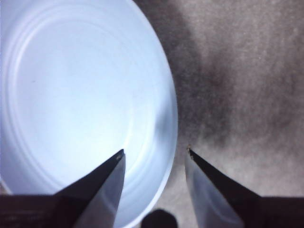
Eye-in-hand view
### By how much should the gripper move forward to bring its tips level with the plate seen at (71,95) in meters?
0.056 metres

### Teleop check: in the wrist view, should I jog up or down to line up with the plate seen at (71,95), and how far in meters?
0.025 metres up

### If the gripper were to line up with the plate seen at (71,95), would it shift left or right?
left

